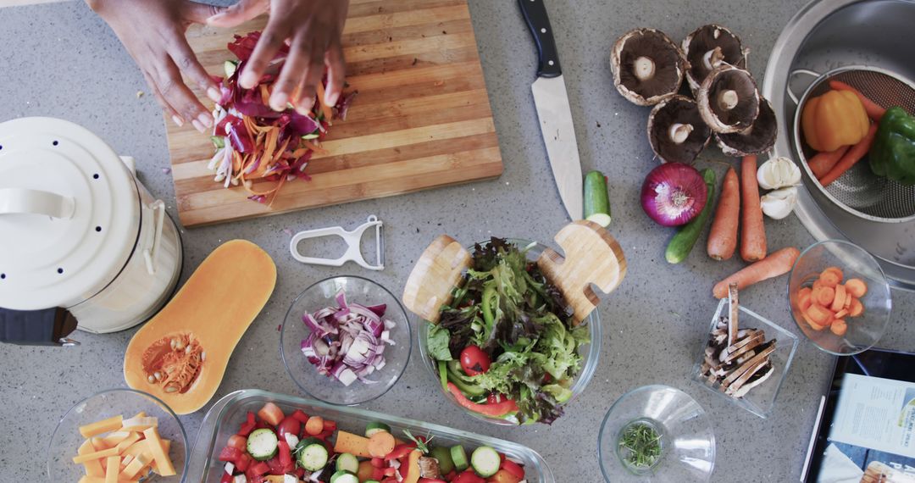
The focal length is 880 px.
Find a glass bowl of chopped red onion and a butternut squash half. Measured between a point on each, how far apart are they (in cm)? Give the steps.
Glass bowl of chopped red onion: pixel (346, 341), depth: about 104.1 cm
Butternut squash half: pixel (201, 328), depth: about 103.6 cm
Difference in the image plane: about 17.2 cm
Depth difference = 104.1 - 103.6 = 0.5 cm
Total distance = sqrt(difference in the image plane^2 + depth difference^2) = sqrt(17.2^2 + 0.5^2) = 17.2 cm
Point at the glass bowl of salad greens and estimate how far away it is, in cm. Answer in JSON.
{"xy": [510, 341], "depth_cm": 96.3}
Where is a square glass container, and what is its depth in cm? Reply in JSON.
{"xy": [777, 358], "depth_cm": 110.3}
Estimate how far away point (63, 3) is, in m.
1.11
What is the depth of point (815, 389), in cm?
114.5
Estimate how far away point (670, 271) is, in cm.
114.7
